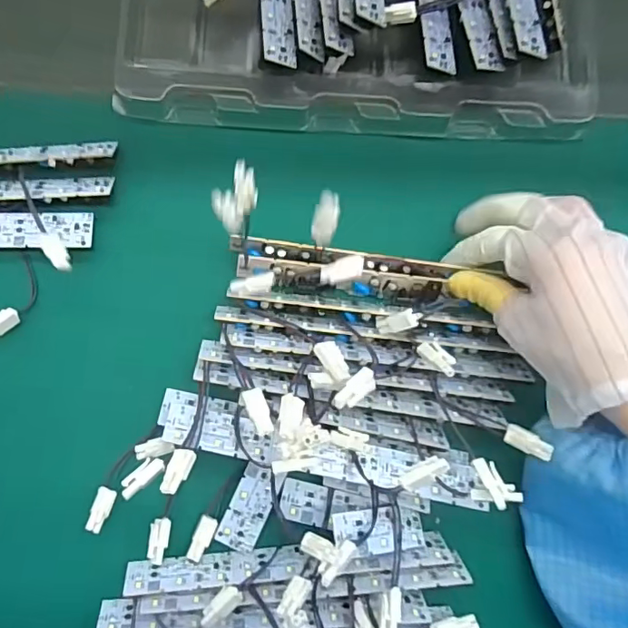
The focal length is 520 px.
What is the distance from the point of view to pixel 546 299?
11.25 inches

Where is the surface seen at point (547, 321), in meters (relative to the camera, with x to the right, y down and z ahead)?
(0.115, 0.003, 0.288)

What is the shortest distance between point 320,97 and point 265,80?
1.65 inches

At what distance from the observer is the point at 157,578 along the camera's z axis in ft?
0.986

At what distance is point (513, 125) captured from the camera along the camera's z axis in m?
0.369

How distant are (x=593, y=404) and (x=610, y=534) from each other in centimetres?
7.3

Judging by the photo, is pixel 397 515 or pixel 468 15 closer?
pixel 397 515

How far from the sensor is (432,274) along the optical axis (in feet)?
1.127

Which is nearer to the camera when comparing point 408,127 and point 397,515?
point 397,515

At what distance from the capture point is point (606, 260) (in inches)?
11.36

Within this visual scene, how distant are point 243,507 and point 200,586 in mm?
50

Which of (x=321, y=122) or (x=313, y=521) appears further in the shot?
(x=321, y=122)

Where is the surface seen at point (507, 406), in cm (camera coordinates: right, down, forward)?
(11.5, 5.6, 34.4)

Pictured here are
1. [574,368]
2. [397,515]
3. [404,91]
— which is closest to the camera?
[574,368]

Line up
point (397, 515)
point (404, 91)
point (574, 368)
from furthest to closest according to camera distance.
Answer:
point (404, 91) > point (397, 515) > point (574, 368)

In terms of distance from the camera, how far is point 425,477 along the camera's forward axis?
0.284 meters

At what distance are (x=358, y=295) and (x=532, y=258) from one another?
4.02 inches

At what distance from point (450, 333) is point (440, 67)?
173 mm

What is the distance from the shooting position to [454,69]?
360 mm

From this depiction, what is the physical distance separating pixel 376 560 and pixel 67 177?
12.06 inches

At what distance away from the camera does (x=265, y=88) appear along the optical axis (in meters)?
0.351

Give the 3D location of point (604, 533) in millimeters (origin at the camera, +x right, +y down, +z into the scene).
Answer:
(146, 113, 299)

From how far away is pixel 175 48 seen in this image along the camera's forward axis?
0.381m
